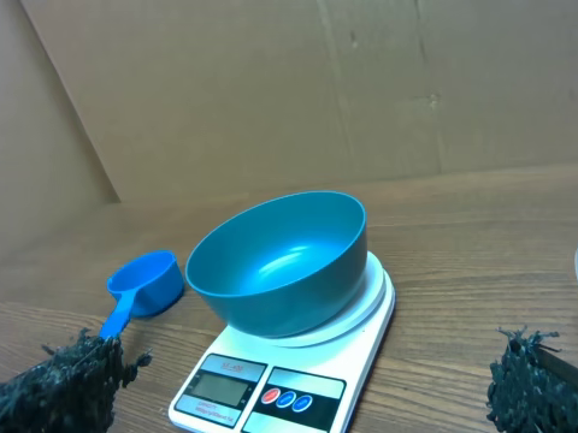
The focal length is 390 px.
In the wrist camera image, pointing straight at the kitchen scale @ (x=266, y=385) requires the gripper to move down.
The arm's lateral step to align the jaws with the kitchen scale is four centimetres to the left.
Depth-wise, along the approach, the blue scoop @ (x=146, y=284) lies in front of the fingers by thirty-one centimetres.
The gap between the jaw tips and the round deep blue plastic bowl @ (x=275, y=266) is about thirty-three centimetres.
